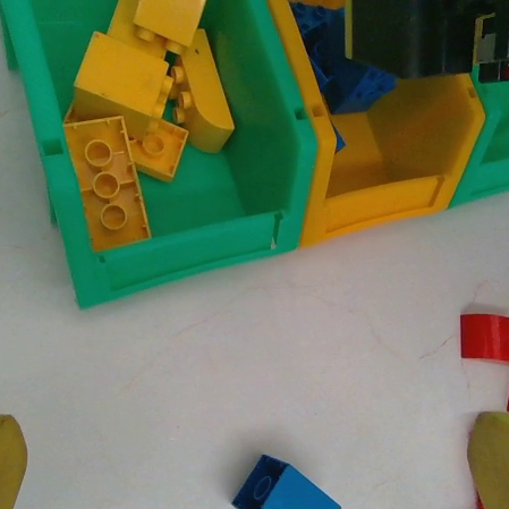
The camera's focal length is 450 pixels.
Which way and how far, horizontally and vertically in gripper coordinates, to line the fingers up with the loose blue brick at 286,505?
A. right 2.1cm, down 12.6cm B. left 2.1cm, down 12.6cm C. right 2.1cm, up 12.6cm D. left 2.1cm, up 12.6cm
A
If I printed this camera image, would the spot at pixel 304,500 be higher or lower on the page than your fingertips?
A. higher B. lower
B
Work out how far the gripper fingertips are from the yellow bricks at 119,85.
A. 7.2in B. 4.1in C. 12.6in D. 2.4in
A
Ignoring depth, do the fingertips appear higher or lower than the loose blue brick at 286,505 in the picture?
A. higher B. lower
A
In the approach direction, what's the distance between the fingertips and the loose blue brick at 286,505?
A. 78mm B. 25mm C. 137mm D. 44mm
A
